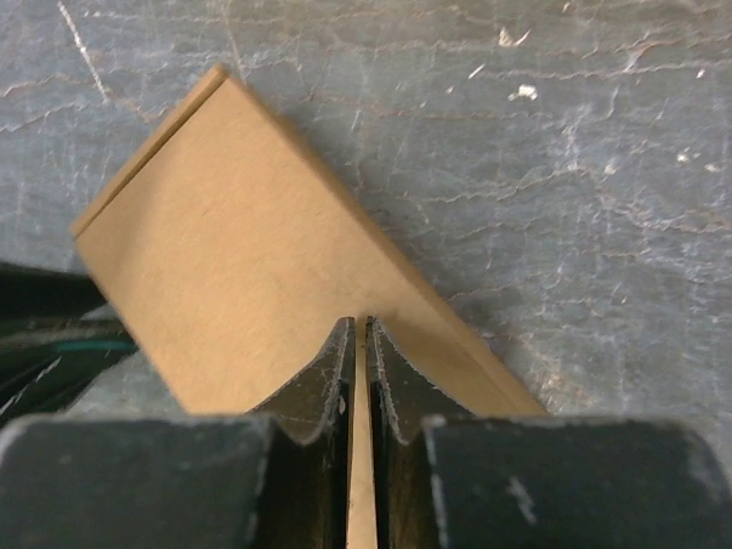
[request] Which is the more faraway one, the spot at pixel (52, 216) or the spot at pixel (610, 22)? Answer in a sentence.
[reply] That would be the spot at pixel (52, 216).
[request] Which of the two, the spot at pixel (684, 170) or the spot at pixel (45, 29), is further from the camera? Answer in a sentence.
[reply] The farther one is the spot at pixel (45, 29).
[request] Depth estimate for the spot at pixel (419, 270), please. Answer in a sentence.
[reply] It's roughly 20.2 centimeters from the lens.
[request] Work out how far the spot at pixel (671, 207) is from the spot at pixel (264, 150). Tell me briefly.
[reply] ~15.4 centimeters
